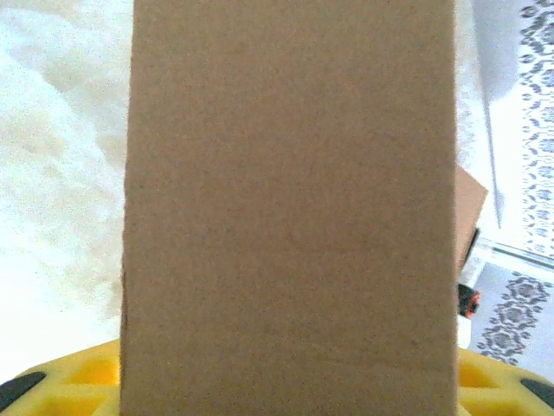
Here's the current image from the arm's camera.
The 3D distance between the spot at 499,321 and the paper box at 290,208 comes to 0.83 metres.
The 3D distance between the spot at 123,135 and the spot at 537,288 comes to 0.84 metres.
The 3D distance between the spot at 550,97 and the spot at 443,143 comes to 0.52 metres.
The 3D distance between the spot at 318,125 and the spot at 116,165 comes to 0.15 metres.
Measured from the camera, the spot at 550,97 sits behind the spot at 318,125 by 0.38 metres.
